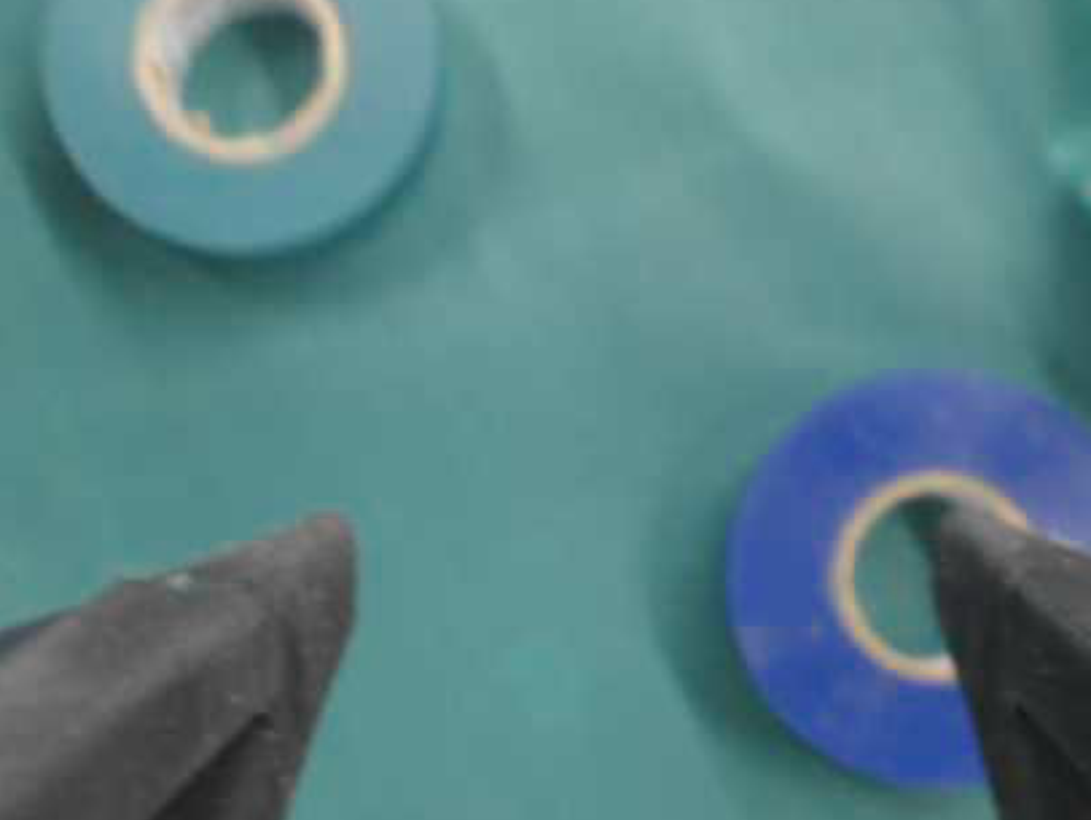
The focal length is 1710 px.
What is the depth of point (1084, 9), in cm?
32.7
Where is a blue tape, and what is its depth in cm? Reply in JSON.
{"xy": [213, 202], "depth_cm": 31.0}
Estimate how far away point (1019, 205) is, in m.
0.33
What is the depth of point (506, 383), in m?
0.33
